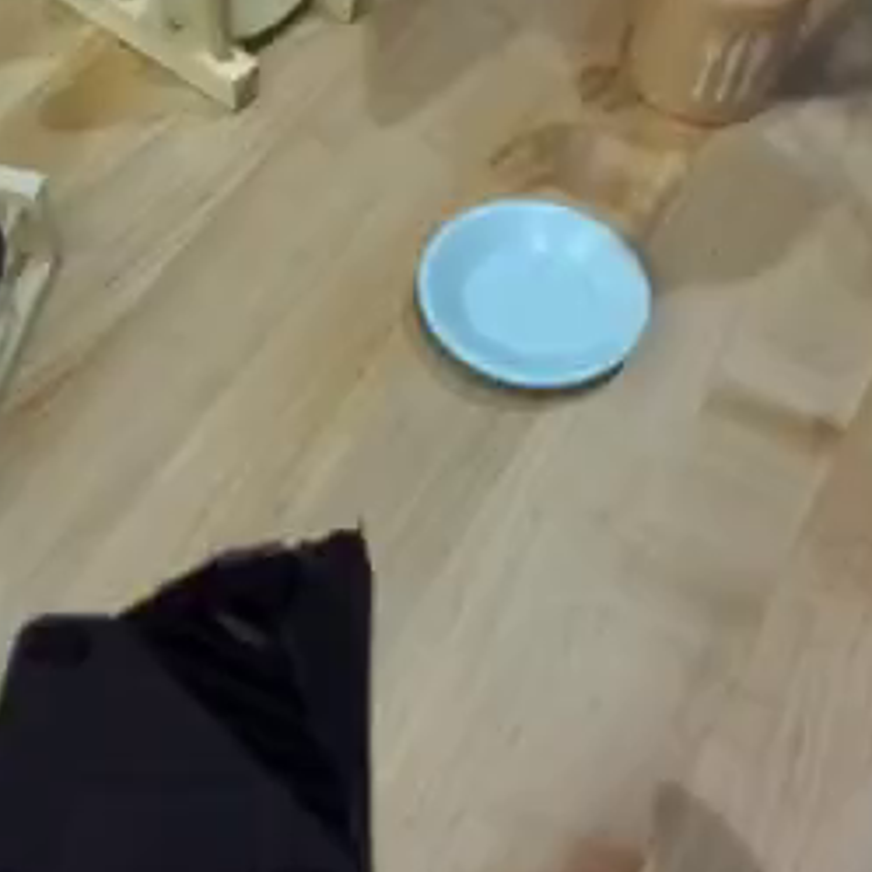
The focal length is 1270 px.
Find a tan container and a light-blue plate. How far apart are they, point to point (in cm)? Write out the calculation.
Tan container: at (716, 22), depth ≈ 46.3 cm
Light-blue plate: at (530, 278), depth ≈ 44.6 cm
Gap in the image plane ≈ 11.8 cm
Depth gap = 46.3 - 44.6 = 1.7 cm
Total distance = sqrt(gap in the image plane^2 + depth gap^2) = sqrt(11.8^2 + 1.7^2) = 11.9 cm
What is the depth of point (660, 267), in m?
0.457
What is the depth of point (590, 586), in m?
0.390
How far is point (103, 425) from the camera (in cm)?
40.9
